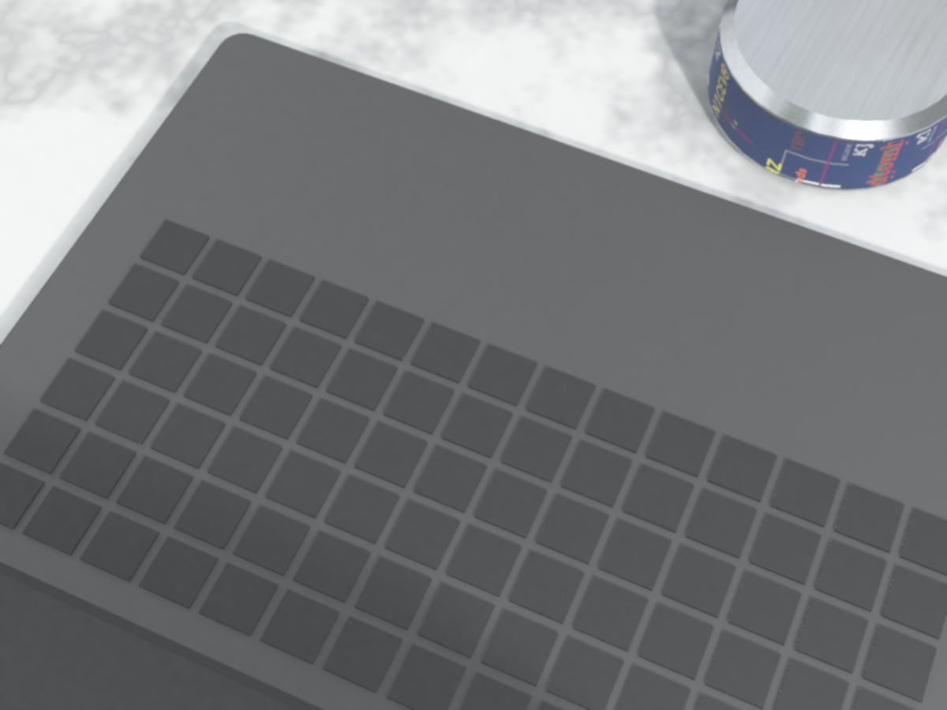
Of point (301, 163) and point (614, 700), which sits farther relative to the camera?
point (301, 163)

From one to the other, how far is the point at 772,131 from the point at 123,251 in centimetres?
21.4

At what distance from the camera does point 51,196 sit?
458 millimetres

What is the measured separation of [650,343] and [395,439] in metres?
0.084

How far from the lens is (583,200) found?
0.444 meters

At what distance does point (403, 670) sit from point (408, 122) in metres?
0.190

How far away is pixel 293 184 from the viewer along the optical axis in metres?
0.446

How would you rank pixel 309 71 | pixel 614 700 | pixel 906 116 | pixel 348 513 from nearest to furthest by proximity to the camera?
pixel 614 700 → pixel 348 513 → pixel 906 116 → pixel 309 71

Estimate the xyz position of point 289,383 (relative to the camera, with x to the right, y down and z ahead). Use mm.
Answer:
(-55, 8, 408)

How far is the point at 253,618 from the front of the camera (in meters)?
0.369

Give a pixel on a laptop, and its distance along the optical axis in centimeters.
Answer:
[461, 429], 39.9 centimeters

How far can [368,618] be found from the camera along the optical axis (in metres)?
0.371

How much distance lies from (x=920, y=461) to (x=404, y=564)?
0.154 m

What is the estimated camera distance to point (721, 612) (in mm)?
372

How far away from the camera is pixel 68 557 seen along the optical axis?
0.379 m

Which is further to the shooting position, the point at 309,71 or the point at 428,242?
the point at 309,71

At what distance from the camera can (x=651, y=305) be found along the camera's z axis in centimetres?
42.3

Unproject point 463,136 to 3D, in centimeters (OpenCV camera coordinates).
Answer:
(-0.3, -7.4, 45.7)
